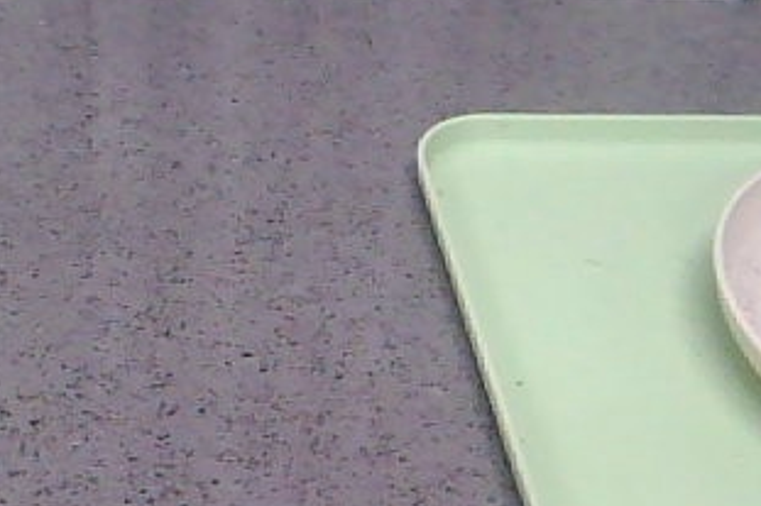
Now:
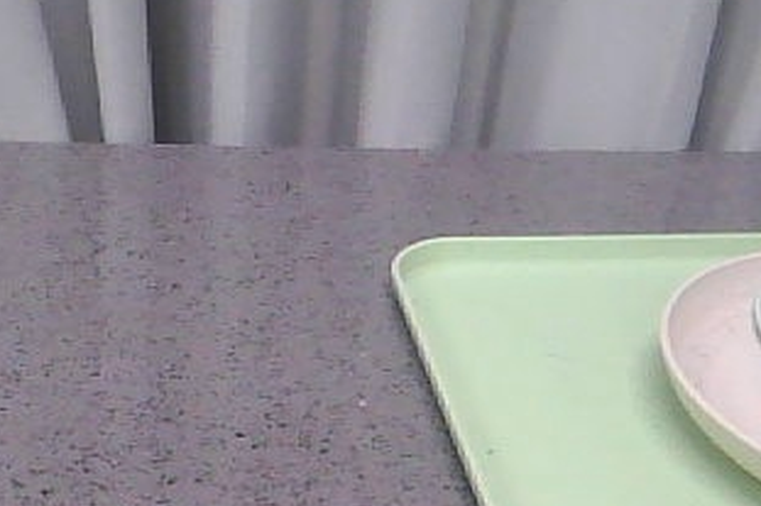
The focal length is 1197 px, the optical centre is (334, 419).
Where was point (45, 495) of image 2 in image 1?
[34, 426]
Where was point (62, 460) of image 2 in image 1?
[52, 383]
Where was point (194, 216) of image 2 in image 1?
[197, 74]
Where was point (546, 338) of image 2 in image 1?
[583, 239]
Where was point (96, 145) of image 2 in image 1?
out of view
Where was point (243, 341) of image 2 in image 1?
[251, 235]
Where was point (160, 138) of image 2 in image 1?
out of view
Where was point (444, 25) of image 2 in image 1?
out of view
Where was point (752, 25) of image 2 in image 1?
out of view
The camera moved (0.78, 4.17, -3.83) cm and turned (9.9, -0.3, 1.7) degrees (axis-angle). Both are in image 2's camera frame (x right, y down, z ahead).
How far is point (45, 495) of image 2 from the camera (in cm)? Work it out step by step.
Match in image 1: (34, 426)
Lens distortion: small
Without the rotation = (34, 426) rotated by (-9.9, 0.3, -1.7) degrees = (39, 644)
Disparity in y = 644 - 495 = 149 px
Pixels from centre = 644 - 419 = 225 px
Depth = (focal length * move down - pixels from centre * move ahead) / disparity = (1197 * 4.17 - 225 * (-3.83)) / 149 = (4991.49 - (-861.75)) / 149 = 5853.24 / 149 = 39.3 cm
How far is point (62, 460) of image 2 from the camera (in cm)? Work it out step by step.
Match in image 1: (52, 383)
Lens distortion: small
Without the rotation = (52, 383) rotated by (-9.9, 0.3, -1.7) degrees = (58, 599)
Disparity in y = 599 - 460 = 139 px
Pixels from centre = 599 - 419 = 180 px
Depth = (focal length * move down - pixels from centre * move ahead) / disparity = (1197 * 4.17 - 180 * (-3.83)) / 139 = (4991.49 - (-689.4)) / 139 = 5680.89 / 139 = 40.9 cm
